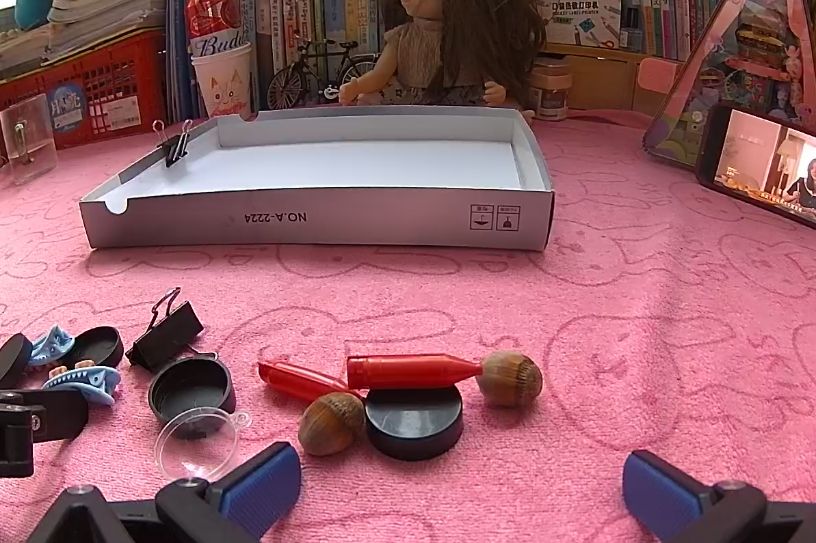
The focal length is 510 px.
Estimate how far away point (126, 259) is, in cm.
26.4
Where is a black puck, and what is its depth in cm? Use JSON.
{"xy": [409, 425], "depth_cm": 16.1}
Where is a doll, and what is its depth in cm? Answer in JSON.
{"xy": [466, 37], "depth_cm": 45.4}
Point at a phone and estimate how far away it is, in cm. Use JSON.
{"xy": [762, 160], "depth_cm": 36.6}
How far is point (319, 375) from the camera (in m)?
0.18
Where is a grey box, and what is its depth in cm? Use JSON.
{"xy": [390, 200], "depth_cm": 26.0}
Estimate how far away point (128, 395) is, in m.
0.18
